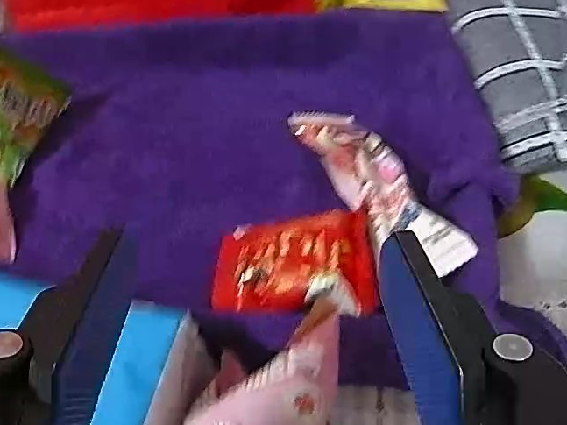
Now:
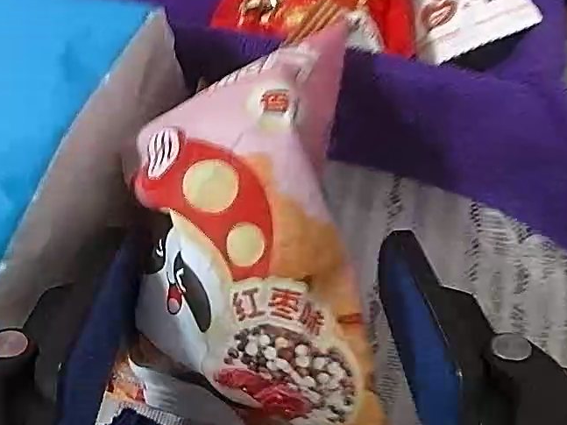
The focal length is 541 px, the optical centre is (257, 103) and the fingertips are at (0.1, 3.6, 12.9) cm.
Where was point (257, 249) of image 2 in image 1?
out of view
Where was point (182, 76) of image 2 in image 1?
[207, 352]
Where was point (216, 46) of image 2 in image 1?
[230, 327]
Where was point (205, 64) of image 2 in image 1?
[223, 341]
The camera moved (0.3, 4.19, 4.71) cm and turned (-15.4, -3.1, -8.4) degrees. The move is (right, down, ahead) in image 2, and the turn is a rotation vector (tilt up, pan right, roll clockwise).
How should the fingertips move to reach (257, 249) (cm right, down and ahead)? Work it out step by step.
Same point in image 1: out of view, so can't triangulate
Depth ≈ 8.8 cm
Right of the camera = (x - centre x) * depth / focal length = (257 - 257) * 8.8 / 541 = 0.0 cm
Down from the camera = (y - centre y) * depth / focal length = (249 - 103) * 8.8 / 541 = 2.4 cm
From the fingertips = (right, down, depth) - fingertips = (0.0, 2.4, 8.8) - (0.1, 3.6, 12.9) = (-0.1, -1.2, -4.1) cm
Between the fingers? no
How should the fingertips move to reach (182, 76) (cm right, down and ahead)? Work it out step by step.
Same point in image 1: (207, 352)
Lens distortion: too large to triangulate
Depth ≈ 14.6 cm
Right of the camera = (x - centre x) * depth / focal length = (182 - 257) * 14.6 / 541 = -2.0 cm
Down from the camera = (y - centre y) * depth / focal length = (76 - 103) * 14.6 / 541 = -0.7 cm
From the fingertips = (right, down, depth) - fingertips = (-2.0, -0.7, 14.6) - (0.1, 3.6, 12.9) = (-2.1, -4.3, 1.7) cm
Between the fingers? no
